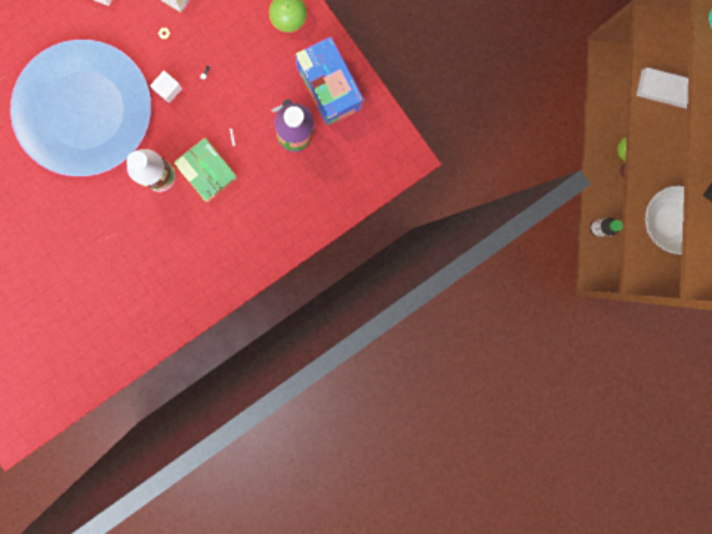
So is the spot at [422, 330] further from the camera than 1m, would you say? Answer: Yes
Is it the plate located at [80, 108] or the spot at [441, 531] that's farther from the camera? Answer: The spot at [441, 531]
How far does the box located at [206, 170] lie from the point of view of this shot (meters)? Answer: Approx. 1.23m
Tell me the distance from the camera to the spot at [382, 65]. [meters] Answer: Approx. 2.08m
From where this photo was taken, how far away is the bottle located at [151, 170] (meters)? Answer: Approx. 1.11m
Could you work out the distance between the box located at [206, 170] and the bottle located at [151, 170] (meters)? Answer: Approx. 0.14m
